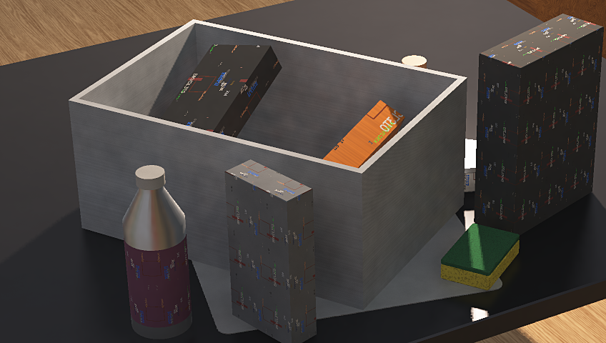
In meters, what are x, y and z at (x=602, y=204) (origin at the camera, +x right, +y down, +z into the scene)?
(0.362, 0.039, 1.932)

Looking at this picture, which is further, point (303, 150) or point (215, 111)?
point (303, 150)

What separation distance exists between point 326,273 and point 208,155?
183 millimetres

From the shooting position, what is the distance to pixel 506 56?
178.6 centimetres

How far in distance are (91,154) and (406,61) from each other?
40.1 centimetres

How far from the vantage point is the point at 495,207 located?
186.5cm

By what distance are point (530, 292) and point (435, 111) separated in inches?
8.95

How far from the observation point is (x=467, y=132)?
210.5cm

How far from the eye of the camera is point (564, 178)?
190.1 cm

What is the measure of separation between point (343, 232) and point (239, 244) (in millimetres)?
113

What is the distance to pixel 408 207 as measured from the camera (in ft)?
5.87

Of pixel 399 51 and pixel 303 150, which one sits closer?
pixel 303 150

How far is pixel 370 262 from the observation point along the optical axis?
1730 mm

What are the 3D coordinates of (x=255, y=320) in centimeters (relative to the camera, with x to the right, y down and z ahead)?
(-5.1, 15.9, 171.0)

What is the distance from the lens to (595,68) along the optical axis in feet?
6.13

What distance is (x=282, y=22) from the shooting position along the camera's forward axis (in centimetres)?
243.9
